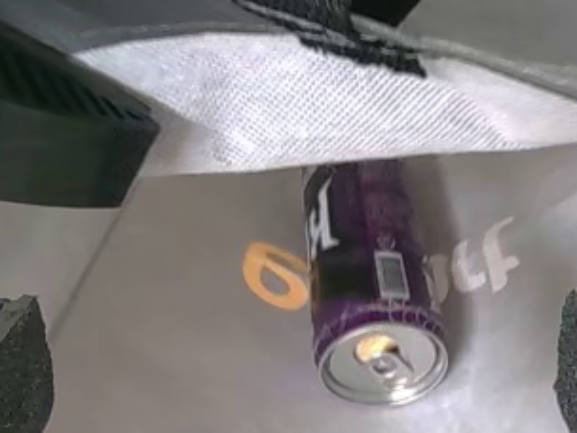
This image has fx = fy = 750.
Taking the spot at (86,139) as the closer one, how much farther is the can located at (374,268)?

6.5 inches

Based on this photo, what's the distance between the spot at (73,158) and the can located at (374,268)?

7.3 inches

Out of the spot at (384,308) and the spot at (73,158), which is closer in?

the spot at (73,158)

